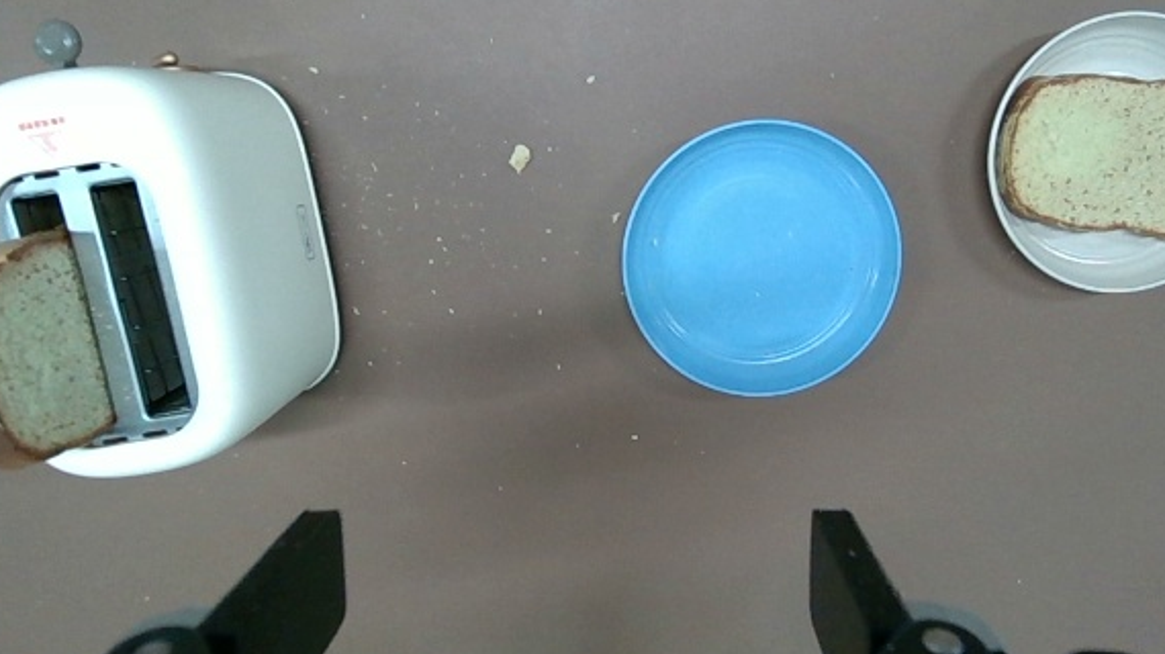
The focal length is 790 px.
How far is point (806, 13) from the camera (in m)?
0.564
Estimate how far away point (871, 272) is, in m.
0.578
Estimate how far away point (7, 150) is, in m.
0.403
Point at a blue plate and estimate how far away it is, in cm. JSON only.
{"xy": [761, 240], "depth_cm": 57.9}
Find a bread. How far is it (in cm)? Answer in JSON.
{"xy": [1098, 148], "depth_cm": 55.8}
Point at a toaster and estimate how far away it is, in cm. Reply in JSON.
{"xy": [170, 168], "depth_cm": 41.1}
